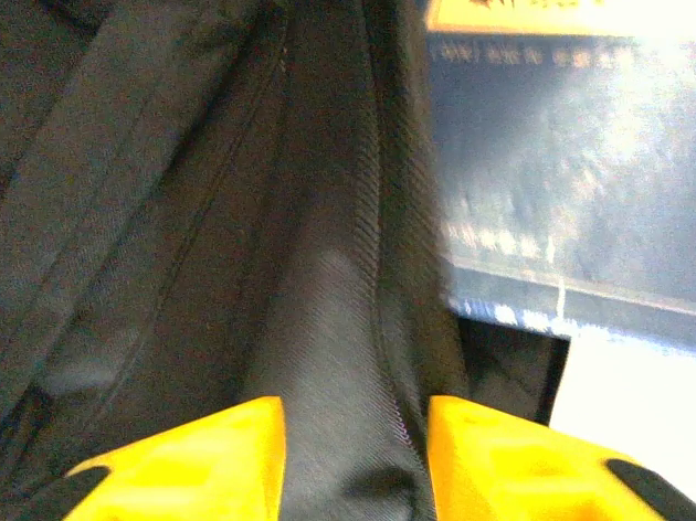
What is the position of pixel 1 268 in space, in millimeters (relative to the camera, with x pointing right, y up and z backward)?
(-116, -3, -144)

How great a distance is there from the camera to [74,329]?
6.52 inches

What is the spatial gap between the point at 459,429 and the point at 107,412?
0.157m

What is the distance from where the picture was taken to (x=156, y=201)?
0.178m

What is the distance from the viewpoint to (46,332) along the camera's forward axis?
15.6 cm

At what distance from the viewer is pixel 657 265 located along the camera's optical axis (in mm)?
101

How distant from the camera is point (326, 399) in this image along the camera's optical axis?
0.109 meters

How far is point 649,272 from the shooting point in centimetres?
10.2

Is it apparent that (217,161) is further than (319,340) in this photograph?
Yes

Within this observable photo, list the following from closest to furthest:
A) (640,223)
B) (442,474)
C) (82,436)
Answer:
(442,474) < (640,223) < (82,436)

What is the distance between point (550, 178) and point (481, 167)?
0.018 meters

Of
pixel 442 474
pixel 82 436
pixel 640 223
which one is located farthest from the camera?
pixel 82 436

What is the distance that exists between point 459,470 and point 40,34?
197mm

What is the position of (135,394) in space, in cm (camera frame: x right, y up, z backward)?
(-8.7, -5.5, -17.7)

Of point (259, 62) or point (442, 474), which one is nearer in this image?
point (442, 474)

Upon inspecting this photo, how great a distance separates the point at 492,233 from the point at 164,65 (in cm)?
13.5

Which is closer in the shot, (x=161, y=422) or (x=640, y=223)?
(x=640, y=223)

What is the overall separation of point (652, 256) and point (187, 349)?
16.6 cm

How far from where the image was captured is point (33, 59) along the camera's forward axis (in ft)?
0.504

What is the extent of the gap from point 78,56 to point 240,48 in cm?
6.3

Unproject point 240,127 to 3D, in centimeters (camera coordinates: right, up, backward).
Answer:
(-4.9, 6.0, -19.5)

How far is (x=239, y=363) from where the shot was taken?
184 mm

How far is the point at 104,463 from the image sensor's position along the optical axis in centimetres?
6.6
